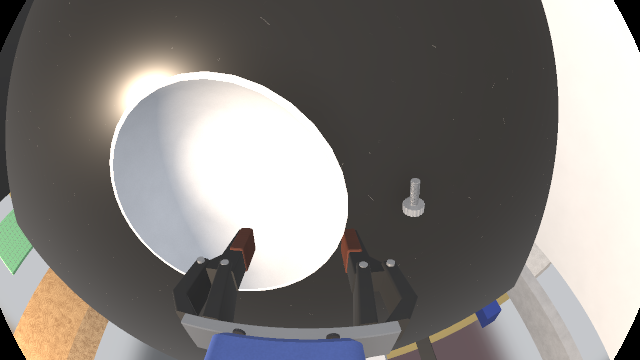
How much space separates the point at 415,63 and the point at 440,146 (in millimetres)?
69

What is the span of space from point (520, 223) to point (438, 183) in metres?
0.223

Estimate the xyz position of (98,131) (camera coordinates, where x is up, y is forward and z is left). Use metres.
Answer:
(0.045, 0.118, 0.204)

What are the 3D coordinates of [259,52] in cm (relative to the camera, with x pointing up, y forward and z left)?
(7.9, 11.2, 3.7)

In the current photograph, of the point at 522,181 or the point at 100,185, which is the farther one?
the point at 522,181

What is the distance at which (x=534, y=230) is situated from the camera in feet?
0.809

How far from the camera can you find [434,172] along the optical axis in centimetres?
16.5

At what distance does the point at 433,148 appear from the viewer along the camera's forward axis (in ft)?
0.503

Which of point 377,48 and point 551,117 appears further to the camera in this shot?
point 551,117

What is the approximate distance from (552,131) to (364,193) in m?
0.269

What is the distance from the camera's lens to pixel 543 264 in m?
1.032

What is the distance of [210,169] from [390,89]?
13.9cm

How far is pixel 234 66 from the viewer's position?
0.377 feet

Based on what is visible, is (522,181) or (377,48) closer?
(377,48)

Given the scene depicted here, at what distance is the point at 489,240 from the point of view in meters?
0.229

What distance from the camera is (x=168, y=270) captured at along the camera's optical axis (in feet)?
0.690

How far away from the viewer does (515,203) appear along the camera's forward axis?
19.9 cm
